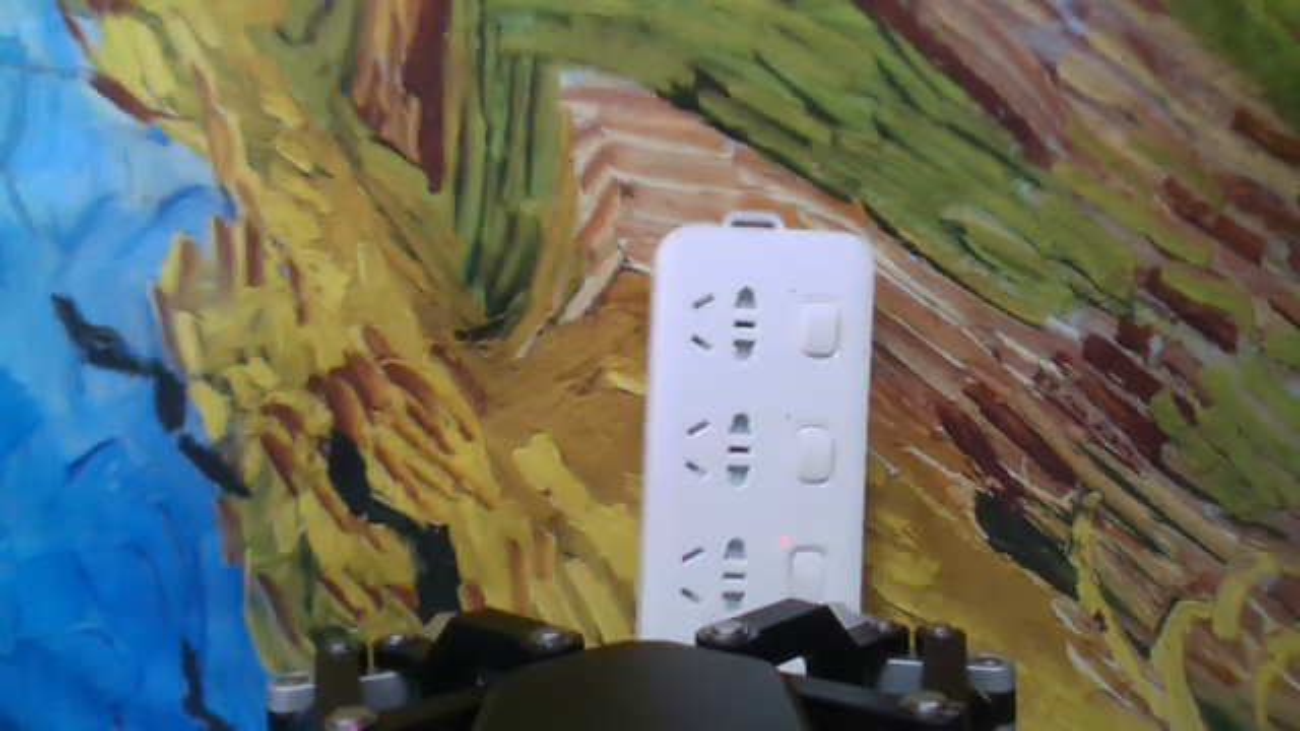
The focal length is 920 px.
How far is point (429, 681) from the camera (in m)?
0.14
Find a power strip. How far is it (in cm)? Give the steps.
Pixel: (760, 303)
Opposite edges: (647, 425), (866, 434)
Apparent size = √((866 − 647)² + (434 − 425)²) = 219 px
Real size ≈ 7.3 cm
Depth = focal length × real size / apparent size = 920 × 7.3 / 219 = 30.7 cm
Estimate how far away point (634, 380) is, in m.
0.33
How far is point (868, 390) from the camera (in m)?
0.31
